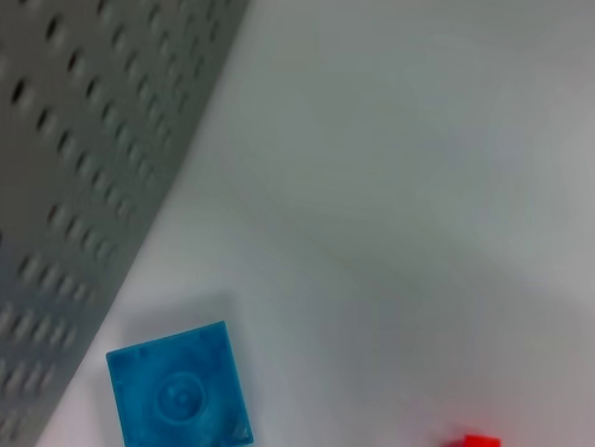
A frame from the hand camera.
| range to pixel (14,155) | 105 millimeters |
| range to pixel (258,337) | 202 millimeters |
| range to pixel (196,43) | 172 millimeters |
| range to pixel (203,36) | 175 millimeters |
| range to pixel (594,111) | 218 millimeters |
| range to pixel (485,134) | 216 millimeters |
